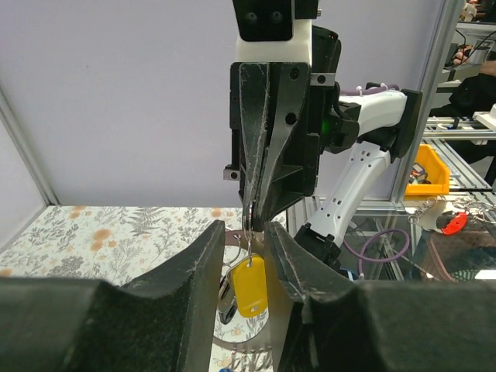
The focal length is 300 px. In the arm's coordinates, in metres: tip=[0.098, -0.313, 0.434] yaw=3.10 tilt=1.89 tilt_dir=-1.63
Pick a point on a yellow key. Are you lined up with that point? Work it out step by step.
Yellow key: pixel (249, 278)
Where the gripper would land if it went straight down: (244, 261)
Error right in the image: about 0.003 m
Error up in the image: about -0.007 m
Image right, in the arm's axes = (cos(yaw), sin(yaw)) = (cos(3.10), sin(3.10)) = (-0.999, 0.042)
Image up, in the arm's axes = (-sin(yaw), cos(yaw)) = (-0.042, -0.999)
Move = error right * image right + error up * image up = 0.003 * (-0.999, 0.042) + (-0.007) * (-0.042, -0.999) = (-0.003, 0.007) m
Goal = tip + move = (0.098, -0.313) + (-0.003, 0.007) = (0.095, -0.306) m
Distance to move = sqrt((-0.003)^2 + 0.007^2) = 0.008 m
Lined up (within 0.02 m)? 0.008 < 0.02, so yes
